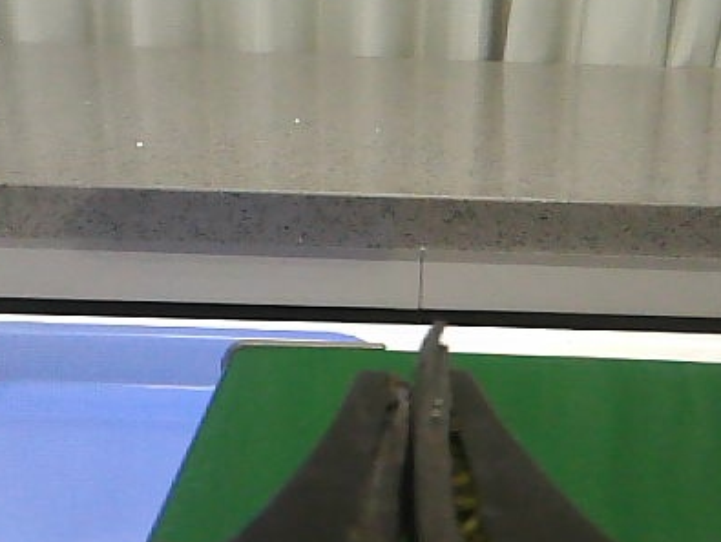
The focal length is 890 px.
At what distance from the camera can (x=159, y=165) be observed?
66.4 centimetres

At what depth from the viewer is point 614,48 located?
3.837ft

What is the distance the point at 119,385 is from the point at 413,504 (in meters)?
0.476

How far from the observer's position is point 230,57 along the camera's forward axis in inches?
45.86

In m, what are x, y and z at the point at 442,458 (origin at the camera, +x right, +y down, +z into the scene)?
(0.009, 0.020, 0.095)

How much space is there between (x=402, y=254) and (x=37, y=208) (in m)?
0.248

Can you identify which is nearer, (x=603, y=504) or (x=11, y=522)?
(x=603, y=504)

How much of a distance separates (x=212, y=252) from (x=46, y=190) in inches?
4.54

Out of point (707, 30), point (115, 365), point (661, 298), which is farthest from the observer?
point (707, 30)

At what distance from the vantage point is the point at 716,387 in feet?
1.365

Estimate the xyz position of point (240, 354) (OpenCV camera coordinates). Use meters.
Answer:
(-0.058, 0.040, 0.440)

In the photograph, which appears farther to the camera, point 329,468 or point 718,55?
point 718,55

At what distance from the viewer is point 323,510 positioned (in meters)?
0.083

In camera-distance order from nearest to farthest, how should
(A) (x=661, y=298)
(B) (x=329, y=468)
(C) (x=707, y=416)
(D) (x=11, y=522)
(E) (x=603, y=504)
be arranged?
(B) (x=329, y=468)
(E) (x=603, y=504)
(C) (x=707, y=416)
(D) (x=11, y=522)
(A) (x=661, y=298)

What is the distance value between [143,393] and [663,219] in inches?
13.96

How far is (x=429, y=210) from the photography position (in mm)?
606

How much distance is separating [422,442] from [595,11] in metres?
1.157

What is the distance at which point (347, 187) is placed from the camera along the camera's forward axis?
2.031ft

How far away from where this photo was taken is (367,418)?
10.4 centimetres

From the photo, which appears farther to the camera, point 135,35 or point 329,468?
point 135,35

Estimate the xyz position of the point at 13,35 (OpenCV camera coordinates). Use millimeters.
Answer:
(-461, -315, 1218)

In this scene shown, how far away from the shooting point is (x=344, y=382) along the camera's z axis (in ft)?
1.372

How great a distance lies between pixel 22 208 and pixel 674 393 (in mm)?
437
